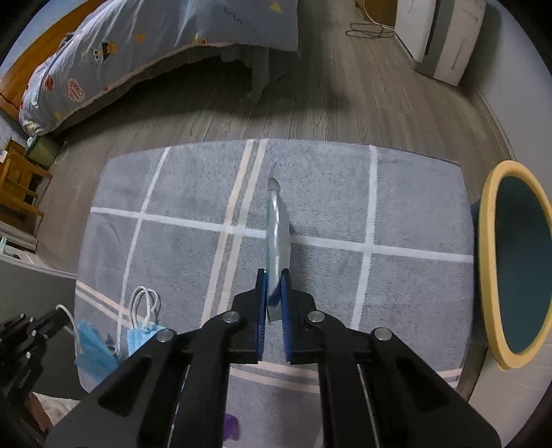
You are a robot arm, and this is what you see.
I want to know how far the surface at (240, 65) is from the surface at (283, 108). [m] 0.341 metres
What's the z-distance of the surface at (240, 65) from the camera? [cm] 63.8 centimetres
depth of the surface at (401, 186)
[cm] 17.8 centimetres
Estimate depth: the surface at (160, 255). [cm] 20.3 centimetres
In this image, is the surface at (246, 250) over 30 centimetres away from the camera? nope
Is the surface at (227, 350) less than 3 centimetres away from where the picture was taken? nope
